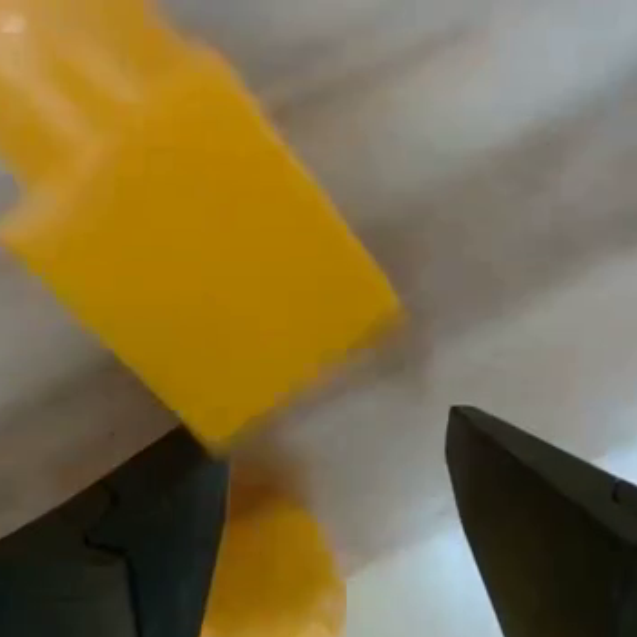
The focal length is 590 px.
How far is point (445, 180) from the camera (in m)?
0.10
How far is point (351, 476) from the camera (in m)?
0.12
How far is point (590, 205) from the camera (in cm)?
10.4
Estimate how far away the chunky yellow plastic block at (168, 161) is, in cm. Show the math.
True size ≈ 3.4 cm
Opposite edges: (30, 265), (251, 100)
Size in the image = √((251 - 30)² + (265 - 100)²) = 276 px
Depth = focal length × true size / size in the image = 590 × 3.4 / 276 = 7.3 cm
